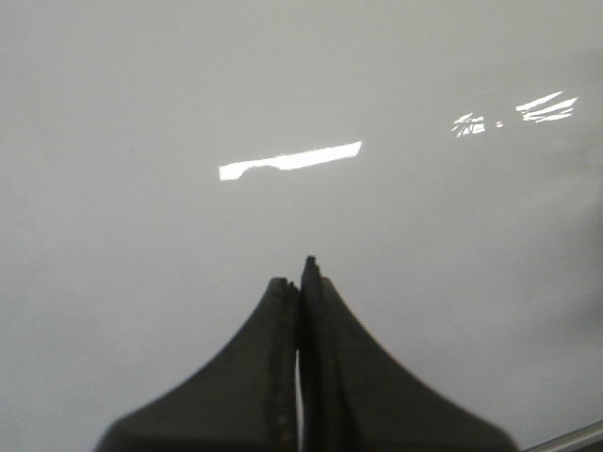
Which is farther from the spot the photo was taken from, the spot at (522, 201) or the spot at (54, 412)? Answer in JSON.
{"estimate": "spot at (522, 201)"}
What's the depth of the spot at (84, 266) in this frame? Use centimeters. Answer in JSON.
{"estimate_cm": 36.1}
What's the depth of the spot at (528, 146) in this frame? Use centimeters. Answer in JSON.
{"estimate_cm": 43.9}
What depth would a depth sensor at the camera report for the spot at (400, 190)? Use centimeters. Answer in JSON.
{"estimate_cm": 41.5}
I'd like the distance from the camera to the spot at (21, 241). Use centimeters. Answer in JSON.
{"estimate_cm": 35.3}
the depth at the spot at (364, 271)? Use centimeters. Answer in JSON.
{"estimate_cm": 40.4}
